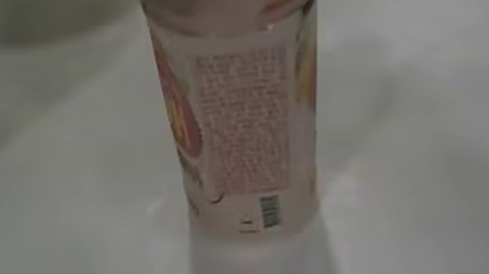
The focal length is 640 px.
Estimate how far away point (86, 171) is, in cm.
36.7
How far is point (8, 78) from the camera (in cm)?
42.8
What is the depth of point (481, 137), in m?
0.35
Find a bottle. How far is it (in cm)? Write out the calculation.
Location: (235, 33)
Edges: (143, 7), (316, 7)
Apparent span = 316 - 143 = 173 px
Physical span ≈ 6.3 cm
Depth = focal length * physical span / apparent span = 640 * 6.3 / 173 = 23.3 cm
